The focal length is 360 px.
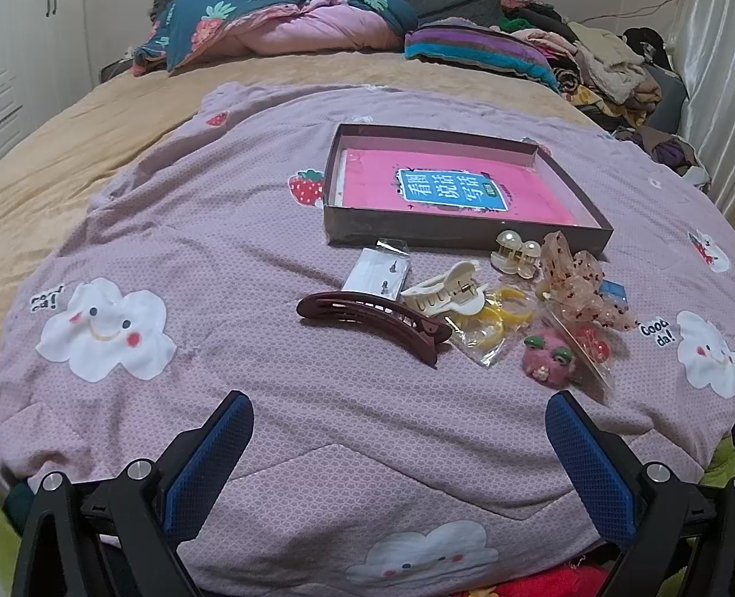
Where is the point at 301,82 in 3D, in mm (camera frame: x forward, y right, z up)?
(763, -175, 532)

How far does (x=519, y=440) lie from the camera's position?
7.95 inches

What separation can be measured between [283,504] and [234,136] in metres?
0.473

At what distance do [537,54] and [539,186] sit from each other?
1.088m

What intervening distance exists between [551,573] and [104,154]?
89.2 centimetres

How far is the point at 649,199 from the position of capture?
462 millimetres

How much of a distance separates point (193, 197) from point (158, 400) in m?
0.248

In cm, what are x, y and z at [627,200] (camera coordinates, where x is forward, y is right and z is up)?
(44.6, 41.4, 16.0)

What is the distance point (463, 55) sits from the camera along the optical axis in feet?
3.419

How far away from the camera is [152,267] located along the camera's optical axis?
0.284 meters

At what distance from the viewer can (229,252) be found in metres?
0.295

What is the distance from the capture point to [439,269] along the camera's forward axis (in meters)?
0.308

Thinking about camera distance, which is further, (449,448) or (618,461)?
(449,448)

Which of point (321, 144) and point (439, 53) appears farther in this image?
point (439, 53)

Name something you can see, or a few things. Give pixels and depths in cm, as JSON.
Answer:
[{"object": "pink fuzzy clip", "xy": [548, 358], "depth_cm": 22.1}, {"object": "maroon banana clip", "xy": [374, 323], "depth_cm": 25.6}, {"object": "pearl clip", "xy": [516, 254], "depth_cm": 29.8}, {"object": "quilt", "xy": [223, 254], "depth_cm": 29.3}, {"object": "sheer dotted bow", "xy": [583, 283], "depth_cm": 23.3}, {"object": "bag", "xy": [490, 326], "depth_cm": 25.8}]

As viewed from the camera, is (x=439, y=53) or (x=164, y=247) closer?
(x=164, y=247)

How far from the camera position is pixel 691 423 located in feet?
0.670

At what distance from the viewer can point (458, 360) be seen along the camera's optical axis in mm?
244
